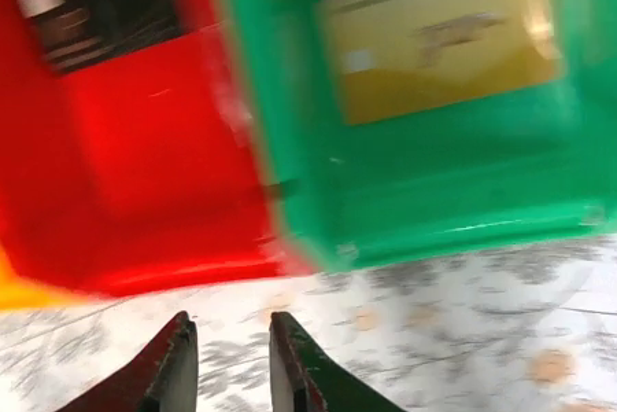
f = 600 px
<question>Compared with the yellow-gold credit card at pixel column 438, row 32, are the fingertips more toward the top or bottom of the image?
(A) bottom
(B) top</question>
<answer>(A)</answer>
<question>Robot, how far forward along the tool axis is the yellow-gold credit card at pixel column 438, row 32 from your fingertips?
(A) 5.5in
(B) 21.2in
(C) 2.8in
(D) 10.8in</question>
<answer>(A)</answer>
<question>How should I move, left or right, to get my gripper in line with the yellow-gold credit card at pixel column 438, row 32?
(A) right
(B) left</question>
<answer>(A)</answer>
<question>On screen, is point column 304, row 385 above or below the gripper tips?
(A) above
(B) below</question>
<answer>(B)</answer>
